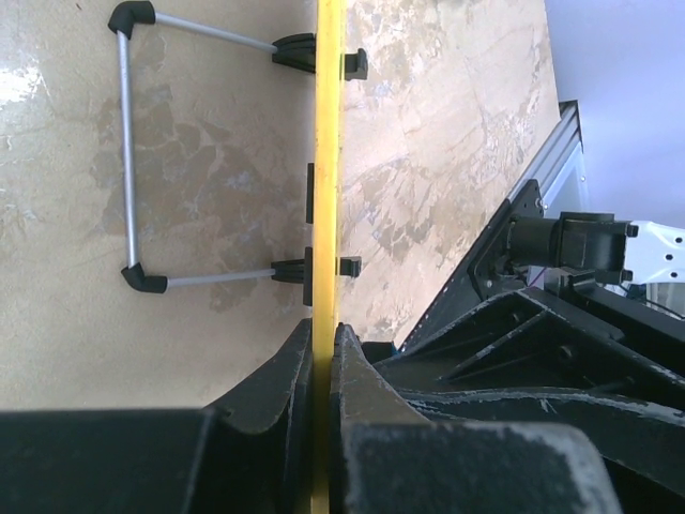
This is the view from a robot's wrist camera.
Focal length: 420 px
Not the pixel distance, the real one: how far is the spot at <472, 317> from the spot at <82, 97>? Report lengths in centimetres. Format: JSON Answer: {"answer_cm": 22.0}
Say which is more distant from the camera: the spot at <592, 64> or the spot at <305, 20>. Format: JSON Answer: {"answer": "spot at <592, 64>"}
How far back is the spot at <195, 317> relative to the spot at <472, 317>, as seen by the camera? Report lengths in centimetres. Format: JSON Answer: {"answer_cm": 9.9}
